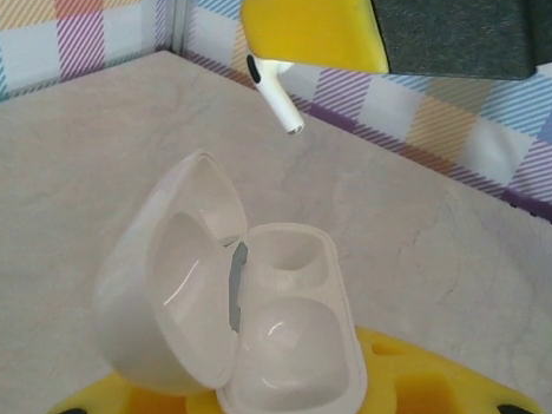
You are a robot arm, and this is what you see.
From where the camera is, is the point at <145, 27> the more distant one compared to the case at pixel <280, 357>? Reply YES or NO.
YES.
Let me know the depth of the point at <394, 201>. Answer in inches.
It's 23.6 inches away.
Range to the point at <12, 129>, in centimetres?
55.2 centimetres.
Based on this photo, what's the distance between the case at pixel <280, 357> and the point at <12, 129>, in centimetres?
Straight line: 58.7 centimetres.
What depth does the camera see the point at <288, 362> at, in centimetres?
Around 7.1 centimetres.
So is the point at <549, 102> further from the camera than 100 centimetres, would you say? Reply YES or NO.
NO.
